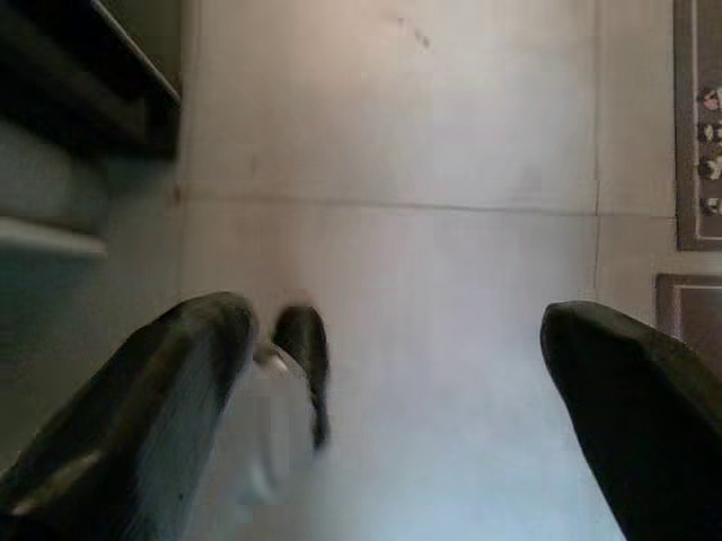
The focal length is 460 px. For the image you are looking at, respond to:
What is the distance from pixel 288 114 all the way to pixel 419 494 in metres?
0.566

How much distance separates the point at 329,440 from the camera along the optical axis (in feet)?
2.058

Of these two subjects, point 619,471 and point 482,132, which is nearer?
point 619,471

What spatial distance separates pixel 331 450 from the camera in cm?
62.5

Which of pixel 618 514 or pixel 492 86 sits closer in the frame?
pixel 618 514

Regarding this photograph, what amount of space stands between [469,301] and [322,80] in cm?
37.1

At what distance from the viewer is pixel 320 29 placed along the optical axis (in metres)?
0.631

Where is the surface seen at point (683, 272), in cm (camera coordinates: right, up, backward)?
(45.9, -0.3, -63.6)

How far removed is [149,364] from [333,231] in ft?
1.849

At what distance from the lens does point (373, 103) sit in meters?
0.630

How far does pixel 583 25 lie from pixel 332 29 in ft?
1.182

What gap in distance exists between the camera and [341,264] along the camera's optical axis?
62.2 cm

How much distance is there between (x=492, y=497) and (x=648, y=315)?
0.340 m

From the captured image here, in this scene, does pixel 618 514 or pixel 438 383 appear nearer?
pixel 618 514

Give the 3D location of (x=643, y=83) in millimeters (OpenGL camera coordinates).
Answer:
(406, 267, -638)

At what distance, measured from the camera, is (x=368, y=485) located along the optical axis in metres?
0.631

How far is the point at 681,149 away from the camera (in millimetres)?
631

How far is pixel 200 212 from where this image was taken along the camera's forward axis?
62.8cm

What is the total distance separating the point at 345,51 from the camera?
2.071 feet

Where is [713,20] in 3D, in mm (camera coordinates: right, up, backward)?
(502, 355, -636)

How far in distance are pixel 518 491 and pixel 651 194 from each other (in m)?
0.461
